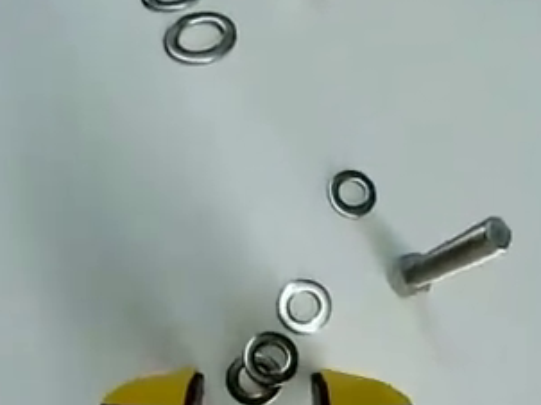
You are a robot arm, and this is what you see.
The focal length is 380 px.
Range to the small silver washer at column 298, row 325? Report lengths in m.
0.132m.
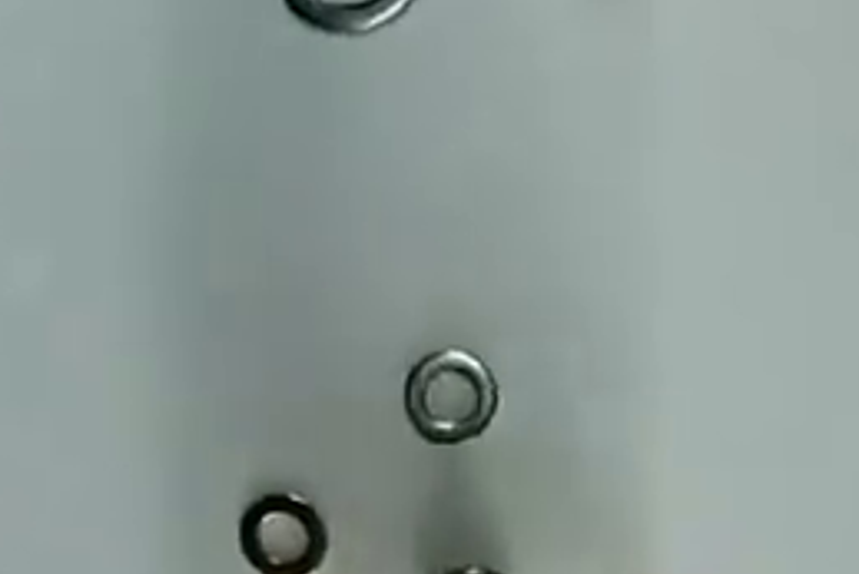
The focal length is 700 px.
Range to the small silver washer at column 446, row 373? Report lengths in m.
0.149m.
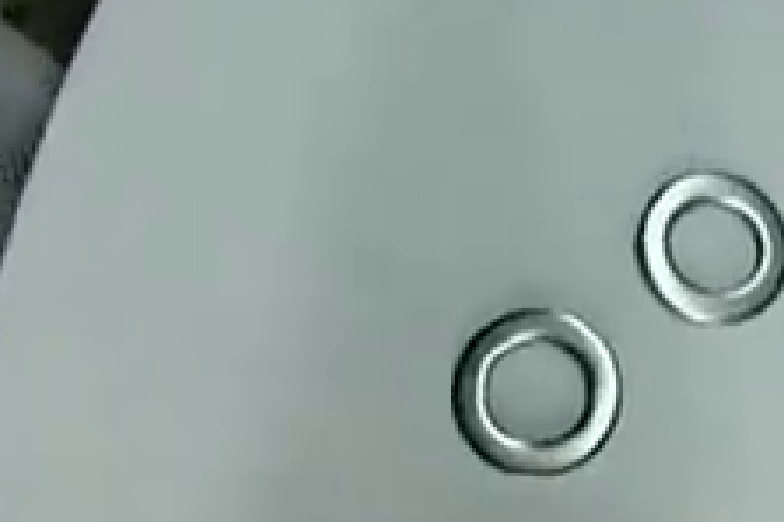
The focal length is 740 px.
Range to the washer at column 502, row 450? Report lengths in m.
0.155m.
